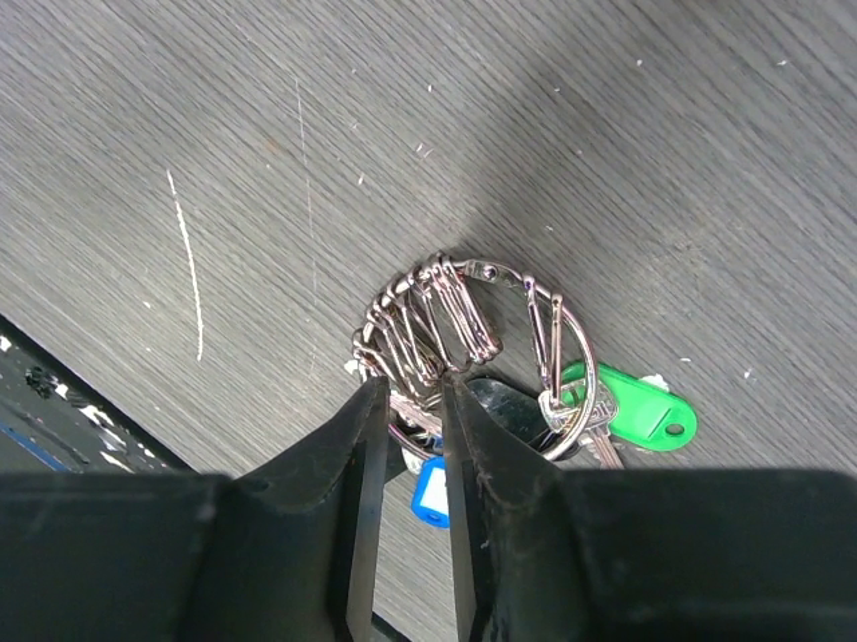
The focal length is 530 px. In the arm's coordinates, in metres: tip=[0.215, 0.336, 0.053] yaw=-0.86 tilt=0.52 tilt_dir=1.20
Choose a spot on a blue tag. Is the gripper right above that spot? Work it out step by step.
Blue tag: at (430, 507)
Where the gripper would land: (445, 333)
Gap right in the picture ≈ -0.005 m
Gap up in the picture ≈ -0.081 m
Picture right, in the arm's axes = (cos(yaw), sin(yaw)) = (cos(-0.86), sin(-0.86)) = (0.652, -0.758)
Picture up, in the arm's axes = (-sin(yaw), cos(yaw)) = (0.758, 0.652)
Move = gap right × picture right + gap up × picture up = -0.005 × (0.652, -0.758) + (-0.081) × (0.758, 0.652) = (-0.065, -0.049) m
Goal = tip + move = (0.215, 0.336) + (-0.065, -0.049) = (0.150, 0.287) m
Length of the move = √((-0.065)² + (-0.049)²) = 0.081 m
Lined up (within 0.02 m)? 0.081 ≥ 0.02, so no
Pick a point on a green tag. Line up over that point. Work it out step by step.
Green tag: at (656, 420)
Where the gripper would land: (445, 333)
Gap right in the picture ≈ 0.073 m
Gap up in the picture ≈ -0.024 m
Picture right, in the arm's axes = (cos(yaw), sin(yaw)) = (cos(-0.86), sin(-0.86)) = (0.652, -0.758)
Picture up, in the arm's axes = (-sin(yaw), cos(yaw)) = (0.758, 0.652)
Move = gap right × picture right + gap up × picture up = 0.073 × (0.652, -0.758) + (-0.024) × (0.758, 0.652) = (0.029, -0.071) m
Goal = tip + move = (0.215, 0.336) + (0.029, -0.071) = (0.244, 0.265) m
Length of the move = √(0.029² + (-0.071)²) = 0.077 m
Already lined up (within 0.02 m)? 0.077 ≥ 0.02, so no
